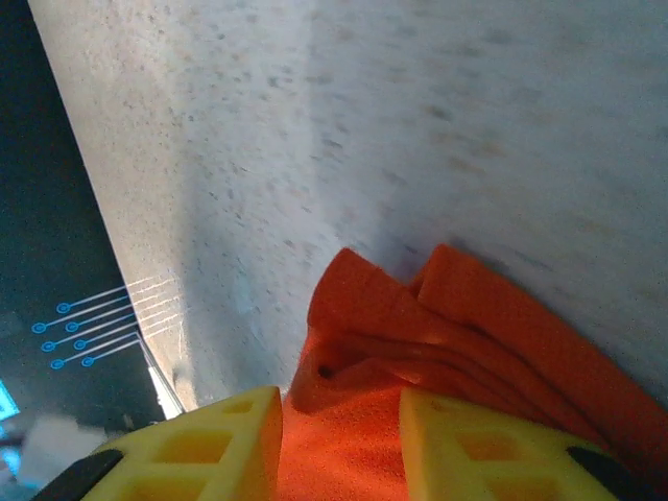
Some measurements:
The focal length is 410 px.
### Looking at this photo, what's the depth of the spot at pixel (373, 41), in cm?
8.1 cm

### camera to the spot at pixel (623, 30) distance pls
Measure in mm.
50 mm

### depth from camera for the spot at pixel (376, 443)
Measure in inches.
4.0 in

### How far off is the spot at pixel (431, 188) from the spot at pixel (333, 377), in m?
0.045 m

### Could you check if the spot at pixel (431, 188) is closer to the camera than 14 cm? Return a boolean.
true

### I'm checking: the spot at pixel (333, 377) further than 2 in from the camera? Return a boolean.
true

